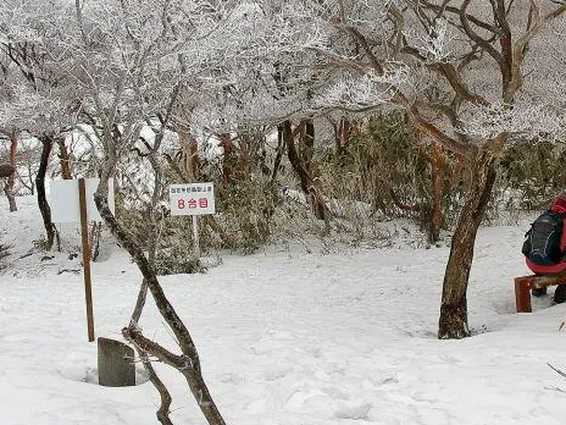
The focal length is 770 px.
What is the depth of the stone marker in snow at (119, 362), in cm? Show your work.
Edges: (115, 339), (115, 387)
Physical size: about 31.0 cm
Size in pixels = 387 - 339 = 48 px
Distance = focal length * physical size / size in pixels = 770 * 31.0 / 48 = 497.3 cm
